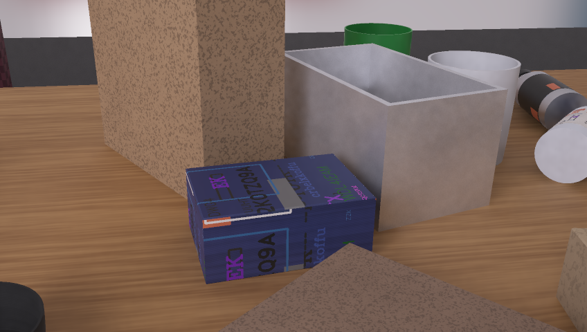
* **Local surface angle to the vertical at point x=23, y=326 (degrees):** 9
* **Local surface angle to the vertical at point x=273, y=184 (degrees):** 90
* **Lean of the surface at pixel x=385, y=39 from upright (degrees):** 0
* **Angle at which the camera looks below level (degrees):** 23
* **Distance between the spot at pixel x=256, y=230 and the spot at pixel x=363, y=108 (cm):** 11.2
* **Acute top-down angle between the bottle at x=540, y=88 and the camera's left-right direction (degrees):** 90
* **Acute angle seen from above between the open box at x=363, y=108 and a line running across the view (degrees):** 64
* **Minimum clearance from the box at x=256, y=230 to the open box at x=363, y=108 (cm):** 1.1
